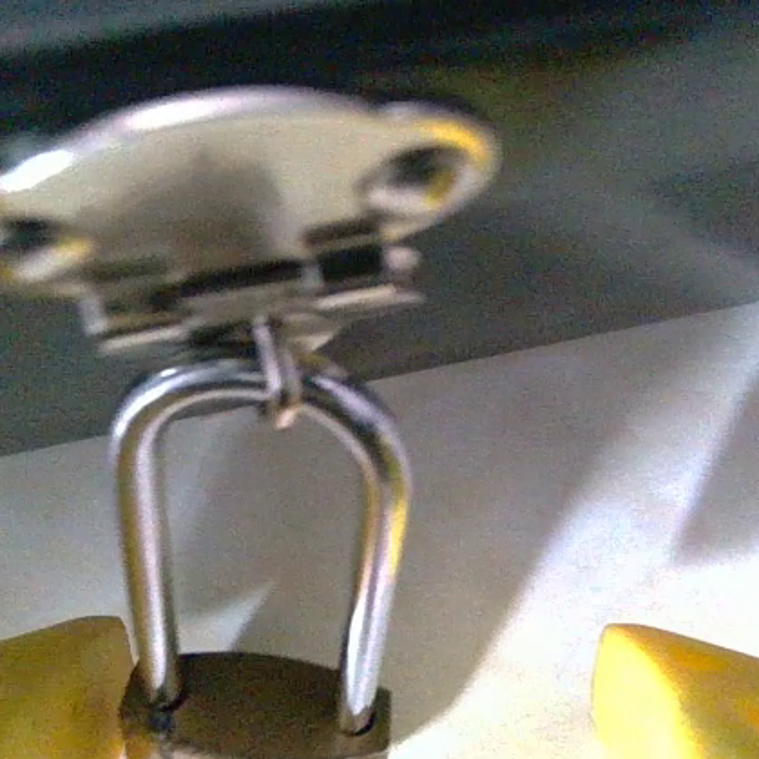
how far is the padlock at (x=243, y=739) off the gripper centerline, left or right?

left: 0.6 inches

